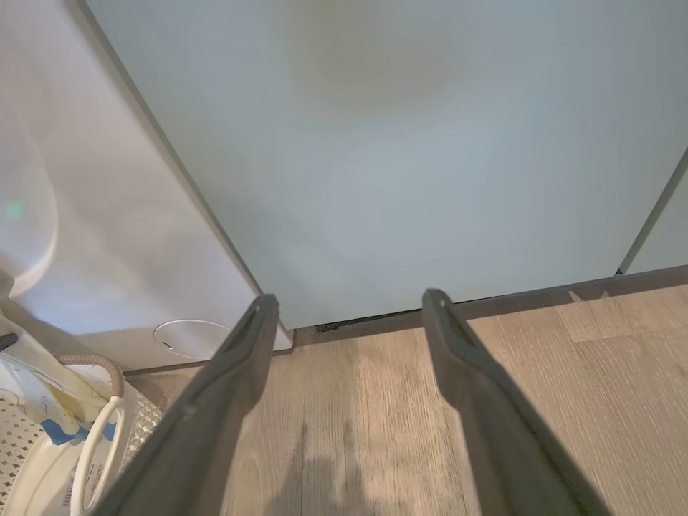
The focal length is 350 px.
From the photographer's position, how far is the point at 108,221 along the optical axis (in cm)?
30.2

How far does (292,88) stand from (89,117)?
0.457ft

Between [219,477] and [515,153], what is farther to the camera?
[515,153]

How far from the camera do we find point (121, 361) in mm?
497

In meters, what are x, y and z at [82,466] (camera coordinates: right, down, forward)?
(-0.232, 0.186, 0.302)

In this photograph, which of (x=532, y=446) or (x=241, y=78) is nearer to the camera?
(x=532, y=446)

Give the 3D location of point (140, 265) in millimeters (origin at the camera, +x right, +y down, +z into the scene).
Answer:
(-202, 8, 347)

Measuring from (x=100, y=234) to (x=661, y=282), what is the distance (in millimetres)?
707

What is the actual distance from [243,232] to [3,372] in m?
0.375

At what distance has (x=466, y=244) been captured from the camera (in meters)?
0.351

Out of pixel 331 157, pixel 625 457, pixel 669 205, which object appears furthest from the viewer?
pixel 625 457

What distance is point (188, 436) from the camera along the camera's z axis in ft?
0.206

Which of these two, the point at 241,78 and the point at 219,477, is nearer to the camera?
the point at 219,477

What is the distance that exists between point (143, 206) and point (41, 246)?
0.141 metres

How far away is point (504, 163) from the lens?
0.278 meters

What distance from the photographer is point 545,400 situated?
420mm

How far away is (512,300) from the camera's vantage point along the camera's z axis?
0.515 metres

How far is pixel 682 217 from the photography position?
33.6 cm

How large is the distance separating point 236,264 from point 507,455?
328 mm

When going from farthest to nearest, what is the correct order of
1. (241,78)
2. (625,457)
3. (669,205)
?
(625,457) → (669,205) → (241,78)

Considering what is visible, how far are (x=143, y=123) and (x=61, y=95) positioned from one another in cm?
5.0

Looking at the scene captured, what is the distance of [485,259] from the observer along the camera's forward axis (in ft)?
1.212

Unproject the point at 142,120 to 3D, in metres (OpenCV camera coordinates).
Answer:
(-0.138, -0.094, 0.238)
